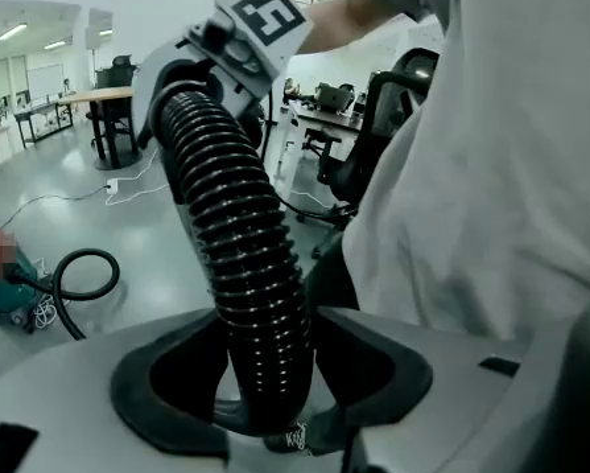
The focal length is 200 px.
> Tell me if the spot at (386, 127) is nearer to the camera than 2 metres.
yes
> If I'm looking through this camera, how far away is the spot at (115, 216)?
1.11 metres
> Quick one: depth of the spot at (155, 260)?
1.00 metres
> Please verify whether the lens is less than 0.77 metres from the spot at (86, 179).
no
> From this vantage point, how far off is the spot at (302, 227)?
1.56 metres
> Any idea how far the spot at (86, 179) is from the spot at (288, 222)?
2.02 metres
